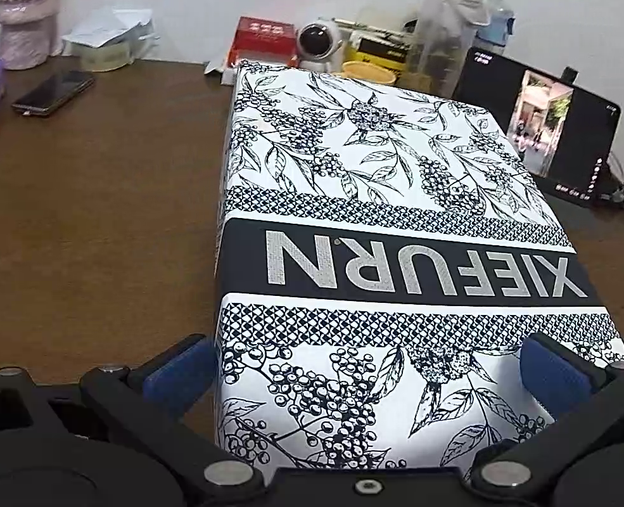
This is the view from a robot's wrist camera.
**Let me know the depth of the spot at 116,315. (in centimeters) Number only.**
37.7

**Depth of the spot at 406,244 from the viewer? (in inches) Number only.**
6.8

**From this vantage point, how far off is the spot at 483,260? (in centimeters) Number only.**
17.5

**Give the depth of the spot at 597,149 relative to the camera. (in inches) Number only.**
25.5

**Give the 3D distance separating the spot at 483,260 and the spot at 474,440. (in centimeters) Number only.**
7.3

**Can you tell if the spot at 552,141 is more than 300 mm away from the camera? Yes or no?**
Yes

